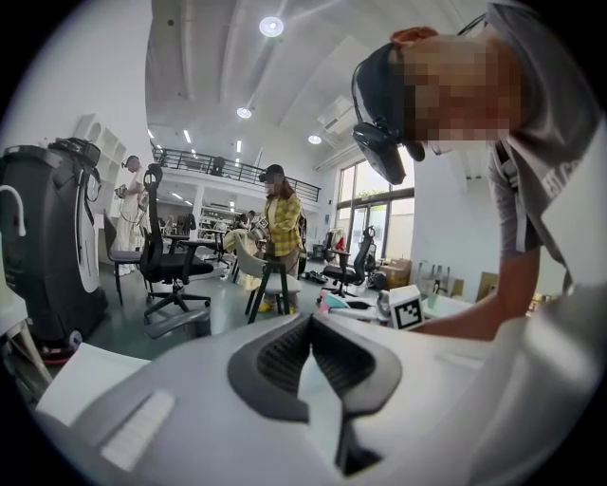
Work out whether the spot at column 203, row 233 or the spot at column 380, row 236 is the more distant one. Answer: spot at column 203, row 233
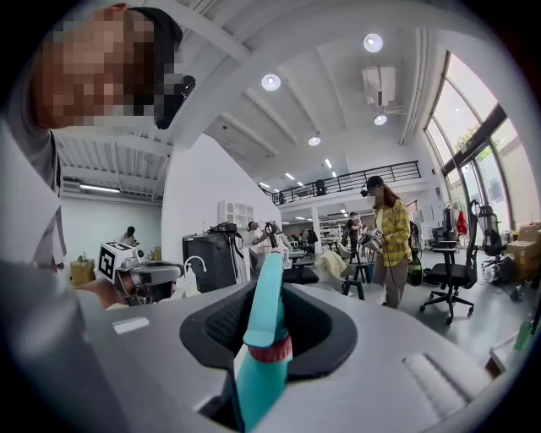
Work out whether the spot at column 319, row 252 or the spot at column 249, row 183 is the more distant one. Answer: spot at column 319, row 252
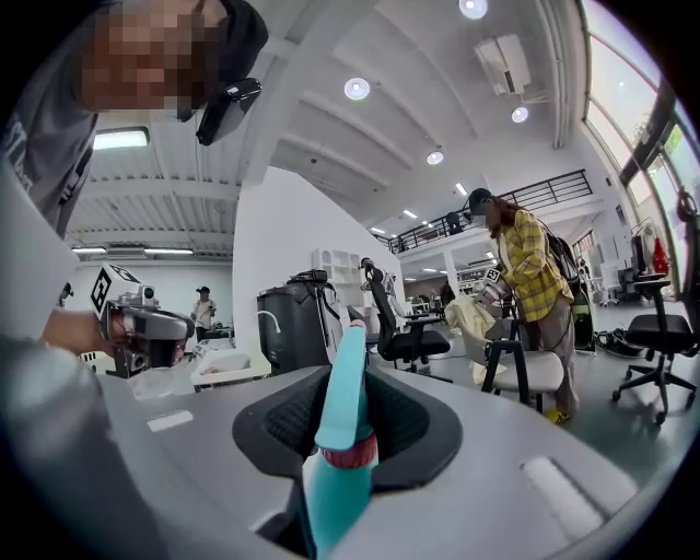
Work out whether the spot at column 217, row 158 or the spot at column 206, row 223 is the more distant one. Answer: spot at column 206, row 223
